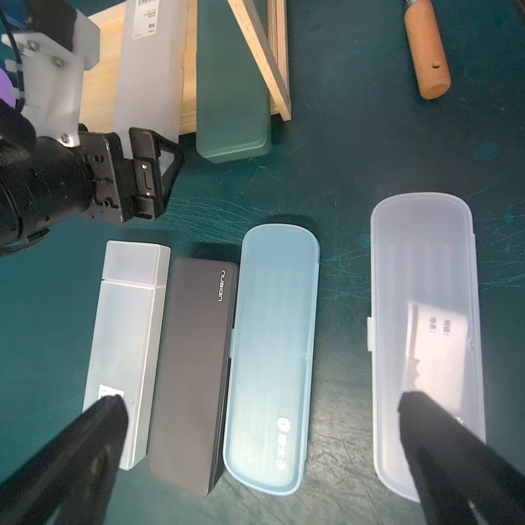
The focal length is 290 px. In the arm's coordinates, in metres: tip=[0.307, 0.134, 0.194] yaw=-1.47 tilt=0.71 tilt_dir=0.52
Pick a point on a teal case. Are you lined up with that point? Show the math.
Teal case: pixel (266, 431)
Going straight down, the gripper lands at: (324, 347)
Offset right in the picture ≈ -0.050 m
Offset up in the picture ≈ -0.068 m
Picture right, in the arm's axes = (cos(yaw), sin(yaw)) = (cos(-1.47), sin(-1.47)) = (0.101, -0.995)
Picture up, in the arm's axes = (-sin(yaw), cos(yaw)) = (0.995, 0.101)
Move = offset right · picture right + offset up · picture up = -0.050 · (0.101, -0.995) + (-0.068) · (0.995, 0.101) = (-0.073, 0.043) m
New position = tip + move = (0.307, 0.134) + (-0.073, 0.043) = (0.234, 0.177) m
Distance to move = √((-0.073)² + 0.043²) = 0.085 m
Lined up (within 0.02 m)? 0.085 ≥ 0.02, so no
